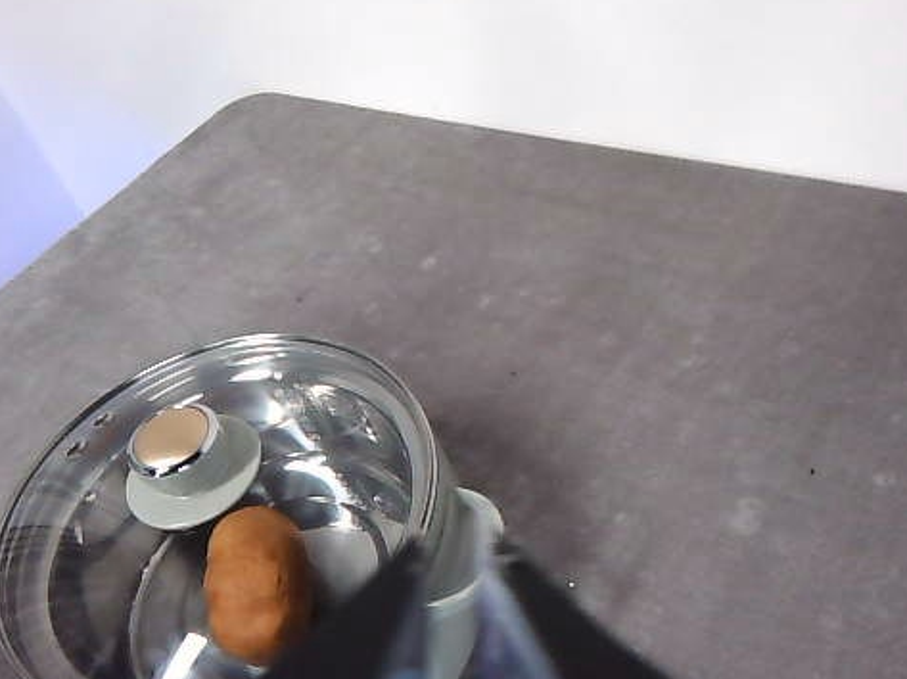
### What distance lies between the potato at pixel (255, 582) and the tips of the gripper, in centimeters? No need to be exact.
36

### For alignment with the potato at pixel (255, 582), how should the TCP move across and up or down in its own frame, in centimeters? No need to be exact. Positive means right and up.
[-11, -19]

